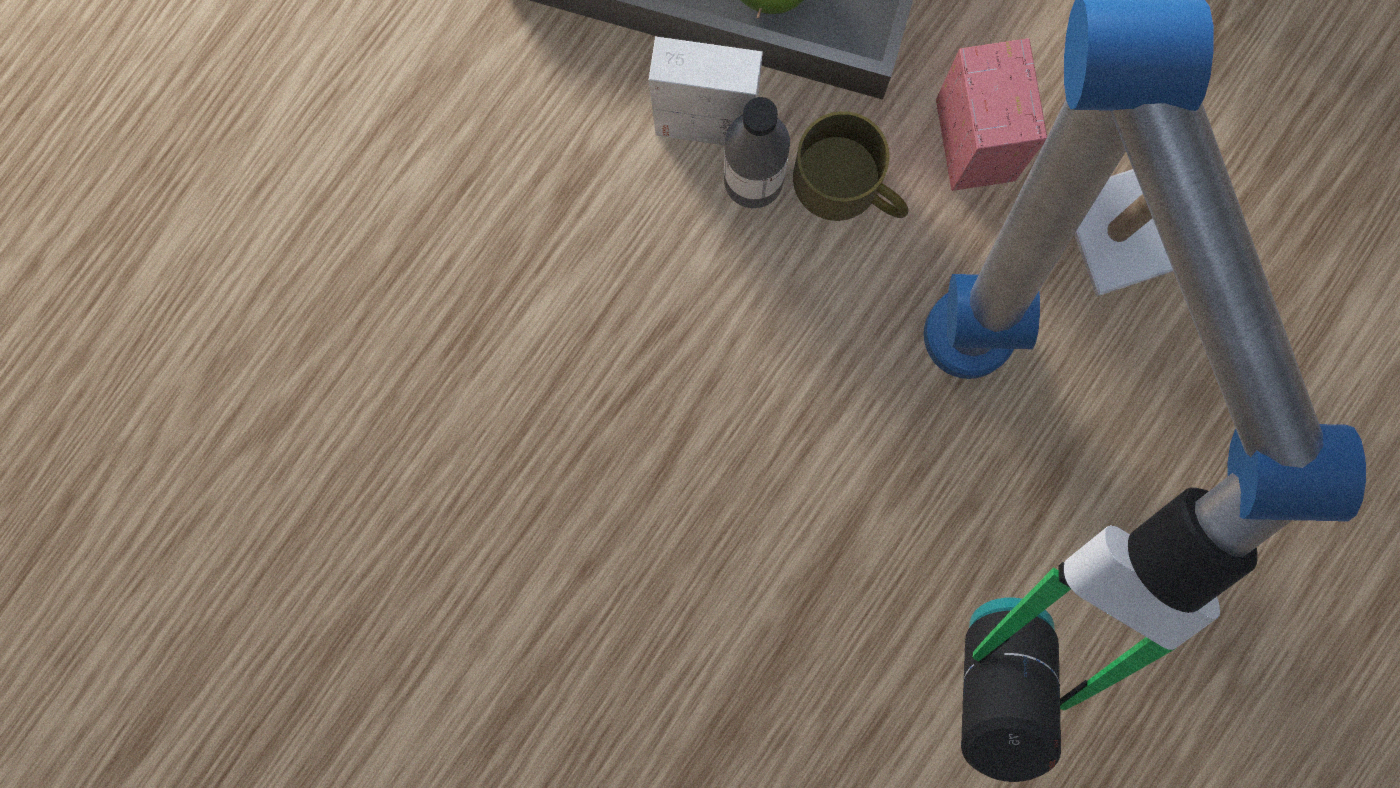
Query: depth of the mug located at (844, 168)
[feet]
Result: 5.4 ft
Query: The bottle located at (756, 155) is how far from the camera in feet?
Result: 4.8 ft
Query: Determine the distance from the mug located at (844, 168) to the box located at (700, 88). [feet]
Result: 0.8 ft
Query: Please compute the straight-line distance between the bottle located at (756, 155) and the spot at pixel (970, 164). [feet]
Result: 0.7 ft
Query: please estimate depth for the box located at (700, 88)
[feet]
Result: 4.8 ft
Query: Estimate the distance between the camera and the spot at pixel (1124, 211). [feet]
Result: 5.1 ft
Query: What's the depth to the spot at pixel (275, 395) in feet?
Result: 5.3 ft
